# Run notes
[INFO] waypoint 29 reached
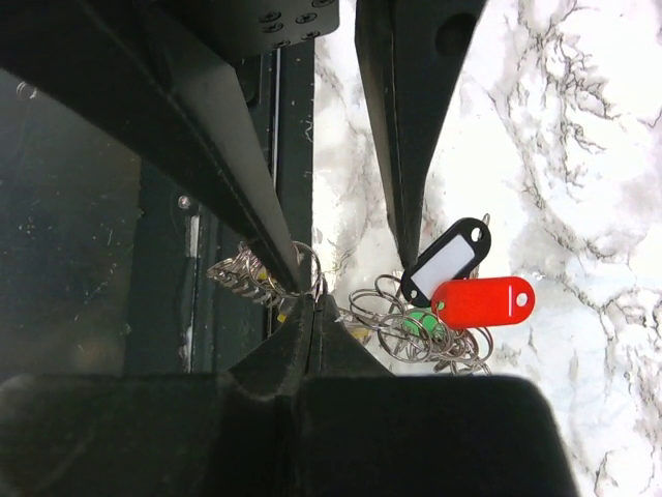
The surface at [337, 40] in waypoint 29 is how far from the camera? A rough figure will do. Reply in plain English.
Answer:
About 14 inches from the camera.
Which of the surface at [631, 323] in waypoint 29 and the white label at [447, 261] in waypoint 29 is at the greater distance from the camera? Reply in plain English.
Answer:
The surface at [631, 323] in waypoint 29 sits farther back.
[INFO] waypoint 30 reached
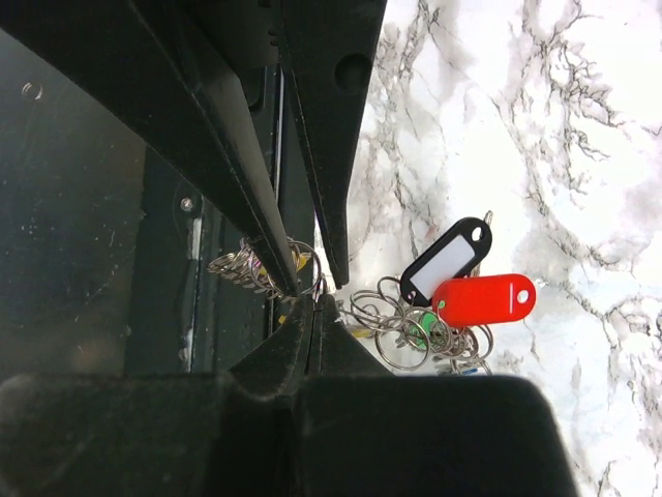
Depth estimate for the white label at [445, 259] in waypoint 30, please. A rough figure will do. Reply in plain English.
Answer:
About 7 inches from the camera.
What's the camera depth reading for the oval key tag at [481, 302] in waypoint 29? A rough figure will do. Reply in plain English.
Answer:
Its depth is about 7 inches.
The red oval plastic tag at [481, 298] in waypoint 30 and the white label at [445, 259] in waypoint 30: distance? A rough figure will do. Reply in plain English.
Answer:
Straight line: 1 inch.
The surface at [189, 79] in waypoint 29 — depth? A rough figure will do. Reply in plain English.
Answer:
I'd say 3 inches.
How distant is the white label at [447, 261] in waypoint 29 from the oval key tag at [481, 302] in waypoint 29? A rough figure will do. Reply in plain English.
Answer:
Looks like 1 inch.
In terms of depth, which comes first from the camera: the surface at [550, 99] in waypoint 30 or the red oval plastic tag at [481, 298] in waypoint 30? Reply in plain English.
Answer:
That's the red oval plastic tag at [481, 298] in waypoint 30.
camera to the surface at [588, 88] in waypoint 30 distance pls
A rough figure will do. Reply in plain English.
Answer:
Looks like 12 inches.
